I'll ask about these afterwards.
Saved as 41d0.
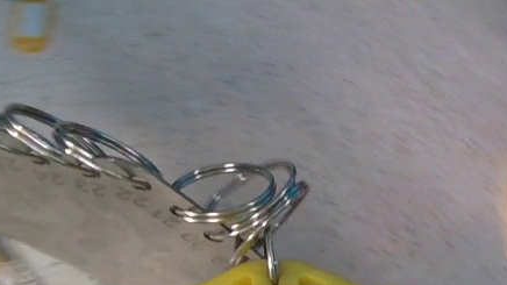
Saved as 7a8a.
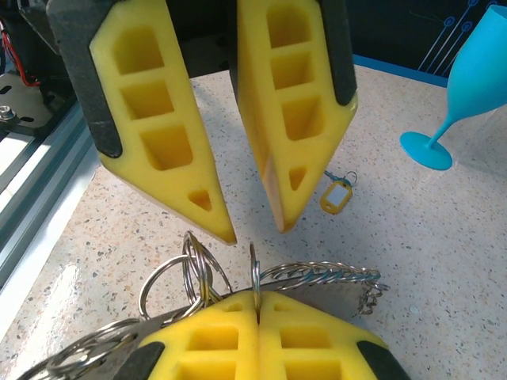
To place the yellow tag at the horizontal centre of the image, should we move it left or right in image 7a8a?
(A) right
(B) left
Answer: B
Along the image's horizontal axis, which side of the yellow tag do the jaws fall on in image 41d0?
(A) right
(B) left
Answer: A
